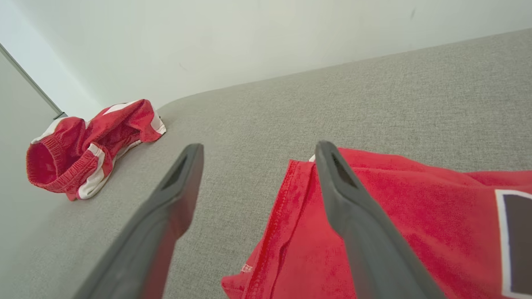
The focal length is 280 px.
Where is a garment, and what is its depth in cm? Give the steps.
Pixel: (73, 154)
Edge pixels: (41, 187), (140, 99)
Span in pixels = √((140 - 41)² + (187 - 99)²) = 132 px
Actual span ≈ 19.4 cm
Distance = focal length × actual span / span in pixels = 280 × 19.4 / 132 = 41.2 cm
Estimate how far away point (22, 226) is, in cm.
92.4
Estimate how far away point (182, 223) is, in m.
0.09
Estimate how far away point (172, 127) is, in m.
0.48
